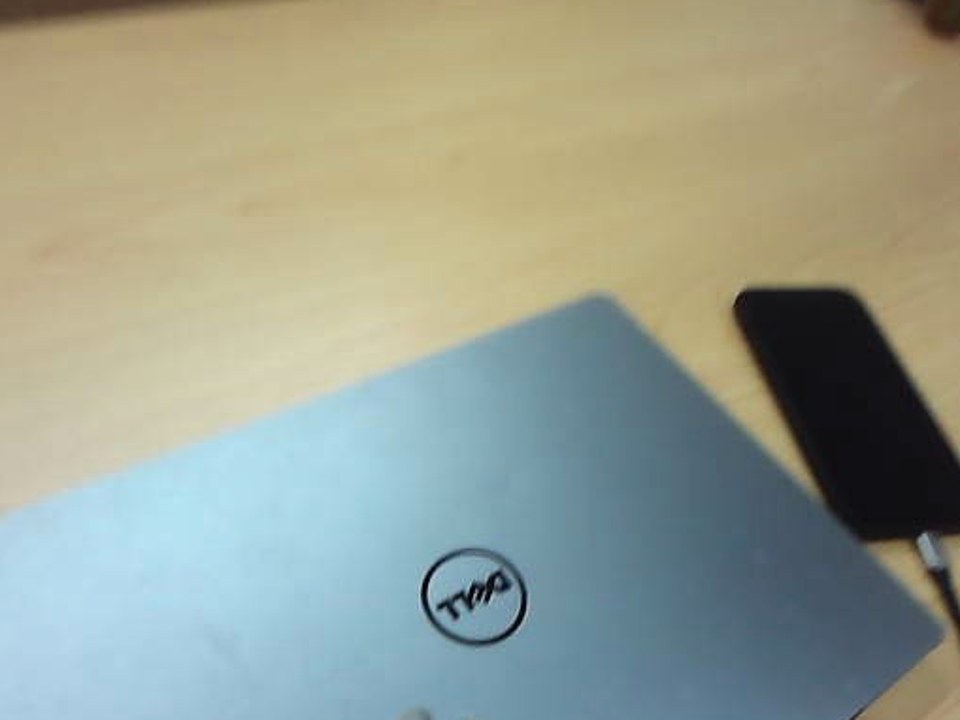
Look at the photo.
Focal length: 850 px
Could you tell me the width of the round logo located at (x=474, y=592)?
40 mm
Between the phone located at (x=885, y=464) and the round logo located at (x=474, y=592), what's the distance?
223 mm
